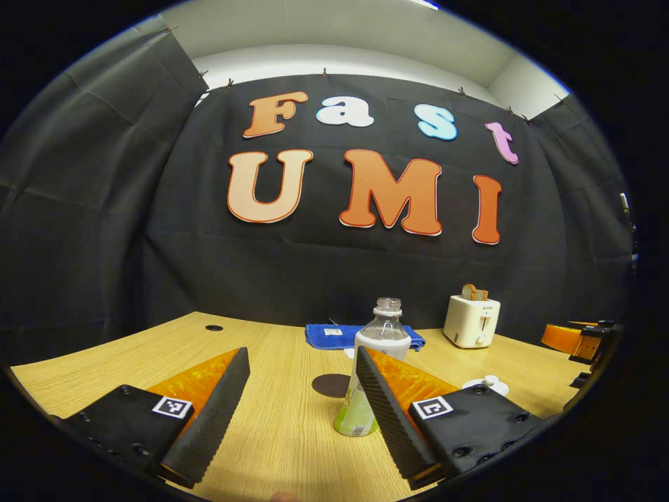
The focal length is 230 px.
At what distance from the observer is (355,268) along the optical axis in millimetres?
712

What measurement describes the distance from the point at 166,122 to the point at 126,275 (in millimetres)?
790

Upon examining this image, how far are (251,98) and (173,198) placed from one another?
65.6 cm

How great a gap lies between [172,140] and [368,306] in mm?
1146

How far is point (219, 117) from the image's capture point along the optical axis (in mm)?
744

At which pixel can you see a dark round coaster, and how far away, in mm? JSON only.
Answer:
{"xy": [330, 385], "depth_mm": 330}

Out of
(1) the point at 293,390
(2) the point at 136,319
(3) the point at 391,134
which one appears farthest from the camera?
(3) the point at 391,134

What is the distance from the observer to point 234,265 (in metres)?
0.675

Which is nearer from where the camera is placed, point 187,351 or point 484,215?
point 187,351

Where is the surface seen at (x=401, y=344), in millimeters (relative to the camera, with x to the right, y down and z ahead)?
(67, 100, 191)

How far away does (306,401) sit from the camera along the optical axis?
270mm

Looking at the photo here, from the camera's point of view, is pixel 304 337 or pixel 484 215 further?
pixel 484 215

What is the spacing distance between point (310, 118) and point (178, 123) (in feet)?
2.131

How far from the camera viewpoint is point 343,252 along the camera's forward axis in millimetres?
712

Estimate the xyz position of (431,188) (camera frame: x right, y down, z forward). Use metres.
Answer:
(0.360, -0.254, 0.730)

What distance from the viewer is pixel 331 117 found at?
2.494 ft

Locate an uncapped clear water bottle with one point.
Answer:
(384, 333)

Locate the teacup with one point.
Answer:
(487,383)

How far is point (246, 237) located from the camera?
685 mm

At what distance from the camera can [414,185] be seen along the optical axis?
729mm
